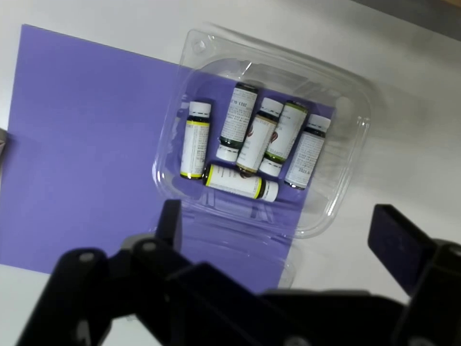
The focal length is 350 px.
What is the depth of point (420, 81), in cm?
38.0
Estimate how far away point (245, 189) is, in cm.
37.0
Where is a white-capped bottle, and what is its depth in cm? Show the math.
Pixel: (298, 176)
Opposite edges: (293, 187), (321, 116)
Apparent size = √((321 - 293)² + (187 - 116)²) = 76 px
Physical size ≈ 7.9 cm
Distance from the camera = focal length × physical size / apparent size = 350 × 7.9 / 76 = 36.4 cm
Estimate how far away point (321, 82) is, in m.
0.374
